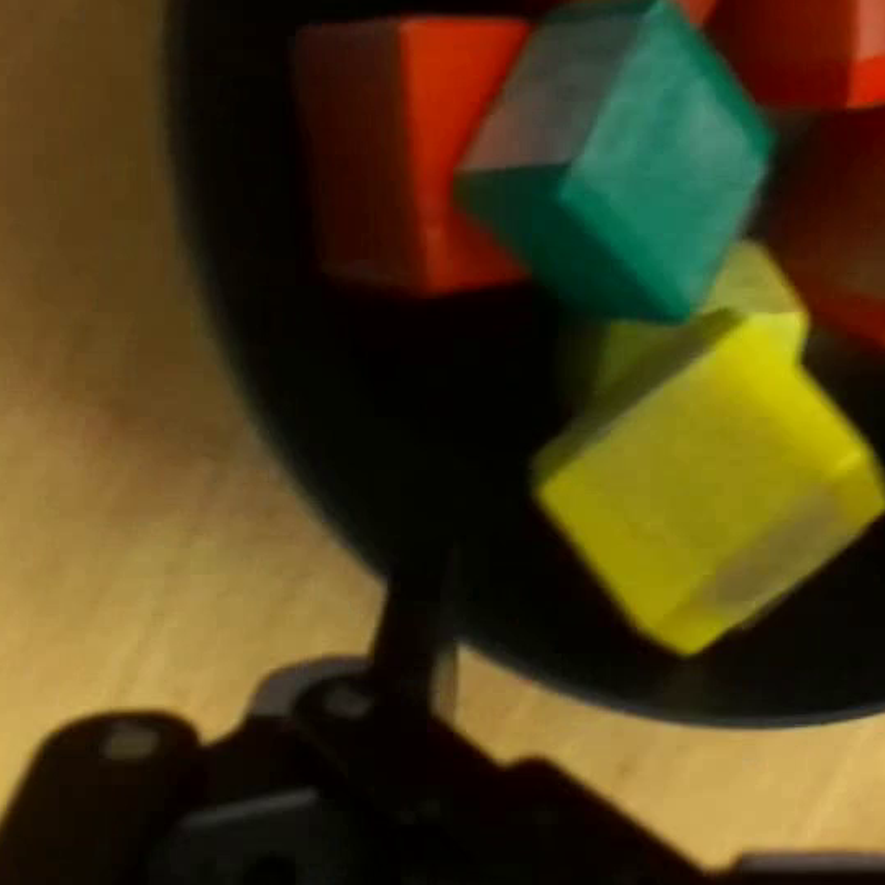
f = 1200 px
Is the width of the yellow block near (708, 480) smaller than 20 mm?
nope

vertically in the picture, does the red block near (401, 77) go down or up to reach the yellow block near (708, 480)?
down

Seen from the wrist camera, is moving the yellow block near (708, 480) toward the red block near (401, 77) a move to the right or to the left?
left

